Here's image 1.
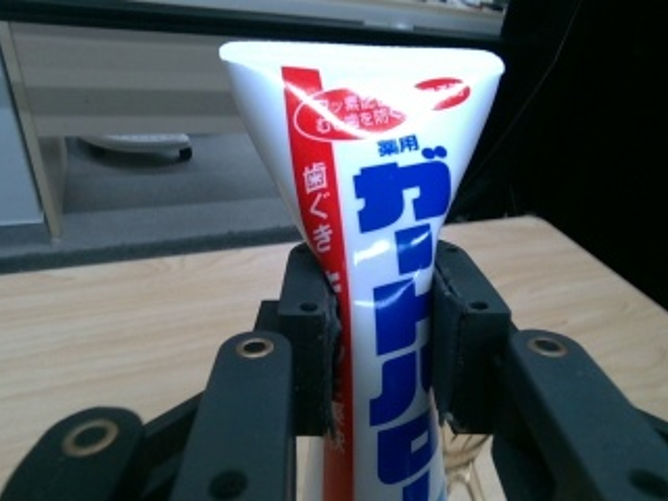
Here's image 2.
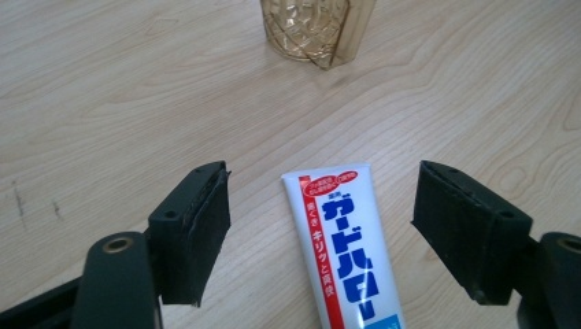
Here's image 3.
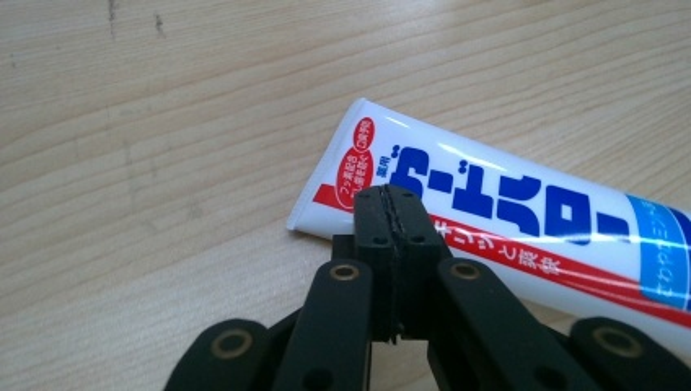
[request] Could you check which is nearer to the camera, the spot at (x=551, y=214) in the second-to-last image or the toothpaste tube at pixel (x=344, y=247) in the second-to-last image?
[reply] The toothpaste tube at pixel (x=344, y=247) in the second-to-last image.
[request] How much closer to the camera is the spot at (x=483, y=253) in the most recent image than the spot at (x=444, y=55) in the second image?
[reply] 0.156 metres.
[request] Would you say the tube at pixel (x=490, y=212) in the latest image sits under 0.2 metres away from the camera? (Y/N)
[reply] Y.
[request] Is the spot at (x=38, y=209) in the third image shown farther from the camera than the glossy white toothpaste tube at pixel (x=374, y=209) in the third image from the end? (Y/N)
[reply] Y.
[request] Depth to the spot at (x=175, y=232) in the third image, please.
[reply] 0.128 metres.
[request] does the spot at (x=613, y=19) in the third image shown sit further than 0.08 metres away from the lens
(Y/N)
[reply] Y.
